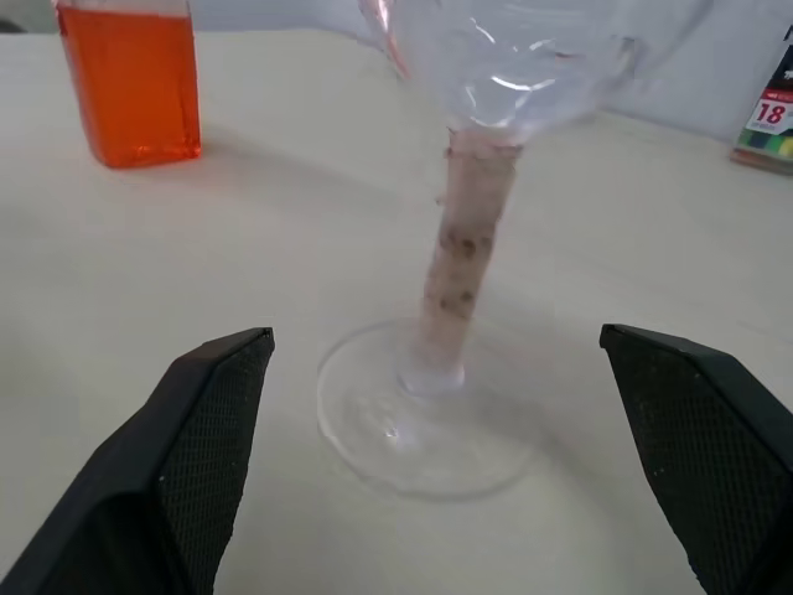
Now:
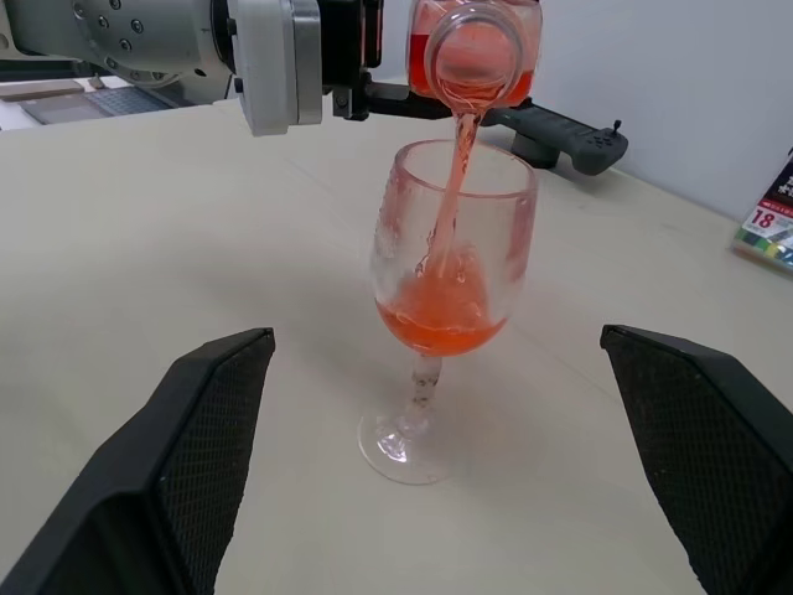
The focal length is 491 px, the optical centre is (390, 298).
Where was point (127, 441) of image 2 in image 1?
on the gripper
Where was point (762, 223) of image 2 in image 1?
[771, 119]
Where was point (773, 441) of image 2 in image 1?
on the gripper
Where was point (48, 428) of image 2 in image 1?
out of view
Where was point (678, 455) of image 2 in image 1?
on the gripper
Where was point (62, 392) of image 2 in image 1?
out of view
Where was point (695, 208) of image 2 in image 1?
[671, 130]
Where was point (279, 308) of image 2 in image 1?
[147, 217]
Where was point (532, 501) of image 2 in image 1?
hidden
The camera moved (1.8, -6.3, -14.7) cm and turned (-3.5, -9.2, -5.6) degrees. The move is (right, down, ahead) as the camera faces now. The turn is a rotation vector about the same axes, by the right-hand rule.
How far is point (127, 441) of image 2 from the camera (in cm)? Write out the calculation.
In image 1: it moves with the camera, so can't triangulate
Depth by eye: about 6.2 cm
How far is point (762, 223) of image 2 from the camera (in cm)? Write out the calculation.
In image 1: (771, 119)
Lens distortion: small
Corrected for the turn = (771, 119) rotated by (3.5, 9.2, 5.6) degrees = (951, 101)
Disparity in x = 951 - 762 = 189 px
Pixels from centre = 951 - 390 = 561 px
Depth = (focal length * move right - pixels from centre * move ahead) / disparity = (491 * 1.8 - 561 * (-14.7)) / 189 = (883.8 - (-8246.7)) / 189 = 9130.5 / 189 = 48.3 cm
